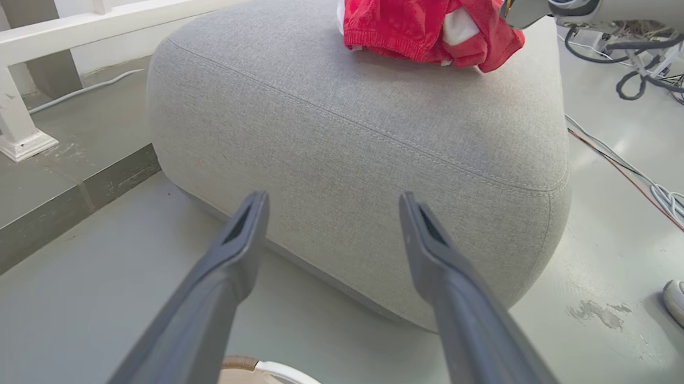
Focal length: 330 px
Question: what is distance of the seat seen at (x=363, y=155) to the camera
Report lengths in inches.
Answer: roughly 12.6 inches

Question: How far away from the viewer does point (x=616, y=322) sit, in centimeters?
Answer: roughly 62.1 centimeters

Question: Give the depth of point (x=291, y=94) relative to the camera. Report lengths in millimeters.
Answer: roughly 336 millimeters

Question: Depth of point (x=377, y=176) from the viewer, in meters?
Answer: roughly 0.321 meters

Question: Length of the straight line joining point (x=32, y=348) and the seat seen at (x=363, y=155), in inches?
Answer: roughly 19.0 inches

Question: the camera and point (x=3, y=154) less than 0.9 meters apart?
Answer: yep

